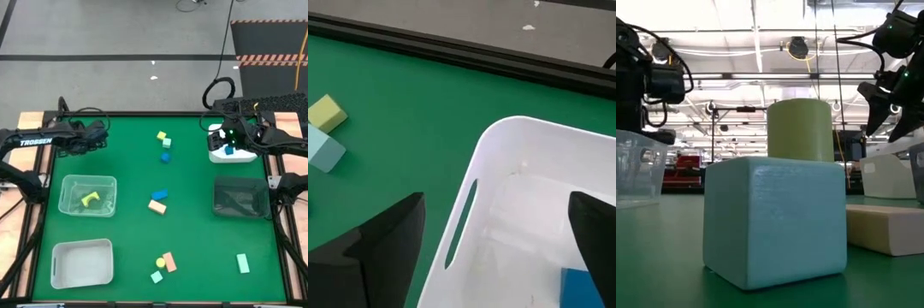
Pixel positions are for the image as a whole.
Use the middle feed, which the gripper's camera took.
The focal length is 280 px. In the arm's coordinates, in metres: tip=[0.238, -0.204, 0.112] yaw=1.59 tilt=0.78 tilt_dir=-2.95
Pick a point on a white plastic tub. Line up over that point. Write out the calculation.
White plastic tub: pixel (604, 171)
Where the gripper would land: (508, 237)
Error right in the image ≈ 0.067 m
Error up in the image ≈ 0.036 m
Image right, in the arm's axes = (cos(yaw), sin(yaw)) = (cos(1.59), sin(1.59)) = (-0.019, 1.000)
Image up, in the arm's axes = (-sin(yaw), cos(yaw)) = (-1.000, -0.019)
Move = error right × image right + error up × image up = 0.067 × (-0.019, 1.000) + 0.036 × (-1.000, -0.019) = (-0.037, 0.066) m
Target = tip + move = (0.238, -0.204) + (-0.037, 0.066) = (0.201, -0.138) m
Distance to move = √((-0.037)² + 0.066²) = 0.076 m
Lined up before the move (within 0.02 m)? 0.076 ≥ 0.02, so no
